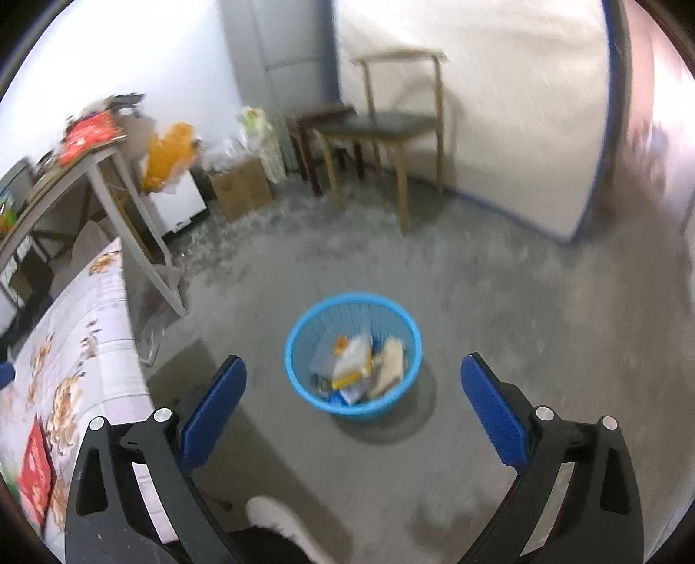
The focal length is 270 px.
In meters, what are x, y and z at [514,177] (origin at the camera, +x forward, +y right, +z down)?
(0.945, 0.684, -0.468)

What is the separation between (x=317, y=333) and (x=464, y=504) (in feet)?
1.76

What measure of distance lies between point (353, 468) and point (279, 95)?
1802mm

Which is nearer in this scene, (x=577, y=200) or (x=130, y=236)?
(x=130, y=236)

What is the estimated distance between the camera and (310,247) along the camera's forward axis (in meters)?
1.09

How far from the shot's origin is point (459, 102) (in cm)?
90.9

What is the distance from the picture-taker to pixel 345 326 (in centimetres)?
61.4

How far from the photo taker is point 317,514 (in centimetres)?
44.3

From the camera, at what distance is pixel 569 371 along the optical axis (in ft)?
1.88

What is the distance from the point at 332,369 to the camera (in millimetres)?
540

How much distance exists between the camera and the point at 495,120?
848mm

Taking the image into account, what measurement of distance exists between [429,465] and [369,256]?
2.406 feet

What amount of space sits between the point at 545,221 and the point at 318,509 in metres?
1.31

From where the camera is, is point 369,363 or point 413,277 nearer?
point 369,363

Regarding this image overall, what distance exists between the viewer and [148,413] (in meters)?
0.19

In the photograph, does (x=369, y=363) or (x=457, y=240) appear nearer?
(x=369, y=363)

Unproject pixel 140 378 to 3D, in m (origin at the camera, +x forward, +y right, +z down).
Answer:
(0.218, -0.246, 0.105)

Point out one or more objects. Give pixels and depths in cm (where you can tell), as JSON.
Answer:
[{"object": "floral-cloth table", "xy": [78, 347]}, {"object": "red packet", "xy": [37, 473]}, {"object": "wooden chair", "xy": [382, 123], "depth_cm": 87.9}, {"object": "yellow-and-white packet", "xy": [353, 363], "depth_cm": 52.8}, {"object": "blue mesh basket", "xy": [374, 411]}]
